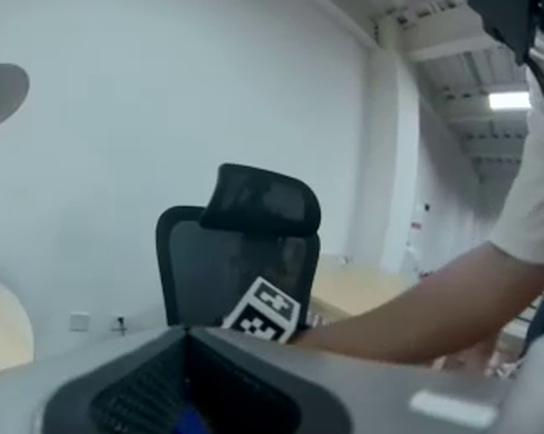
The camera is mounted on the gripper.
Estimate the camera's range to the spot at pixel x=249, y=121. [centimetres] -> 121.0 cm
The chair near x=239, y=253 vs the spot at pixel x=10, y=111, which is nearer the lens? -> The spot at pixel x=10, y=111
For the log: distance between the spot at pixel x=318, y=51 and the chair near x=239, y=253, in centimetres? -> 147.9 cm
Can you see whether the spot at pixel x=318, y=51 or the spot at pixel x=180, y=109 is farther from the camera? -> The spot at pixel x=318, y=51
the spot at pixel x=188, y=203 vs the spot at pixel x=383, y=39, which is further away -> The spot at pixel x=383, y=39
